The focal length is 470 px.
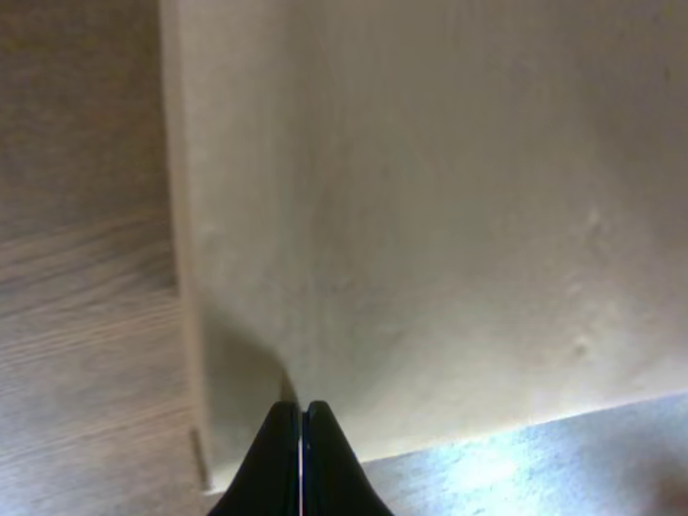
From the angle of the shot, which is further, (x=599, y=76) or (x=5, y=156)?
(x=599, y=76)

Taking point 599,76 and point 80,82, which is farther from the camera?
point 599,76

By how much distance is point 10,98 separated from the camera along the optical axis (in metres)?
0.170

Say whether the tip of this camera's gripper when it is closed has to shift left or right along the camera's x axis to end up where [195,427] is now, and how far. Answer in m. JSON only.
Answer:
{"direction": "left", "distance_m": 0.064}

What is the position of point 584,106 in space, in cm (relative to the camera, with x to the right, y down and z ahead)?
(12.6, -8.0, 25.4)

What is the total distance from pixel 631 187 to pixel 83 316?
29.6 centimetres

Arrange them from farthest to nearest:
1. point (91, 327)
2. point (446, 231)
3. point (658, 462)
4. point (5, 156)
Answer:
point (658, 462)
point (446, 231)
point (91, 327)
point (5, 156)

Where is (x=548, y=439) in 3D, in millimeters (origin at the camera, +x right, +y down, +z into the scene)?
(126, 113, 298)

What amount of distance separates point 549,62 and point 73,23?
0.219 meters

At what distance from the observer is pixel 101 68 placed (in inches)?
7.04

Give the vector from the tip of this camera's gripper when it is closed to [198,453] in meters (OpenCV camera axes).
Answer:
(-0.063, 0.063, 0.129)

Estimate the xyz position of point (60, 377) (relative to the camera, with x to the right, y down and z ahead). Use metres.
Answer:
(-0.126, 0.053, 0.196)

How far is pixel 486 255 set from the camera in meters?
0.249

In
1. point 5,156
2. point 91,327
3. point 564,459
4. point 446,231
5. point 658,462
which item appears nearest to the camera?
point 5,156

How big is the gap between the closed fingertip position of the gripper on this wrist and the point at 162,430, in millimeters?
153

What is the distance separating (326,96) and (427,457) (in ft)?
0.673

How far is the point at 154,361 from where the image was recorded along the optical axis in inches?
8.21

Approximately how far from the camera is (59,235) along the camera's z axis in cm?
18.5

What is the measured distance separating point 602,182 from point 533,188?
0.154ft

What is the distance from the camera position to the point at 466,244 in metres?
0.243

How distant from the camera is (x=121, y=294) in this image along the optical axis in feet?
0.650

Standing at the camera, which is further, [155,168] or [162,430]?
[162,430]

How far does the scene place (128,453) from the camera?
213 mm

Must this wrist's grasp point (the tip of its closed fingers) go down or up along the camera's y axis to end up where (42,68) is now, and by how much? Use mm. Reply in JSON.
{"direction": "up", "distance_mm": 108}

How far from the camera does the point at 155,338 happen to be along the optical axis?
0.207 metres

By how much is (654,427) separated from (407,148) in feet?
0.871
